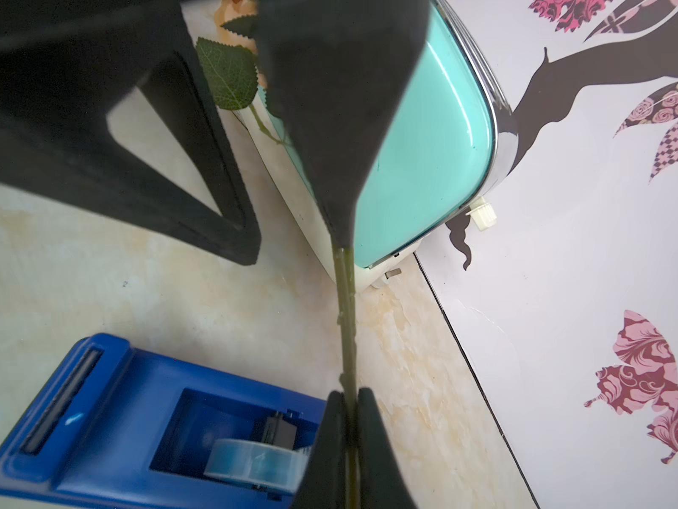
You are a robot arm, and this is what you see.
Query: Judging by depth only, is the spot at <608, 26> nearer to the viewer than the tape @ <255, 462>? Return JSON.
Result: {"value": false}
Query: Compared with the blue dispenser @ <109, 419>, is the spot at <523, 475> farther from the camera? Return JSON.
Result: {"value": true}
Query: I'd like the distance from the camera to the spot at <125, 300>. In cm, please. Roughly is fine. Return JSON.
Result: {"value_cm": 19}
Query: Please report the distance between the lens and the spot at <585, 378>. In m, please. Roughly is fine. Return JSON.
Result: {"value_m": 0.39}
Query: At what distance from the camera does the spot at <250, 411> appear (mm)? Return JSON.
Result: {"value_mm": 155}
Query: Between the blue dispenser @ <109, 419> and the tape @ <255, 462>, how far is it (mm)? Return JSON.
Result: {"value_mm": 63}
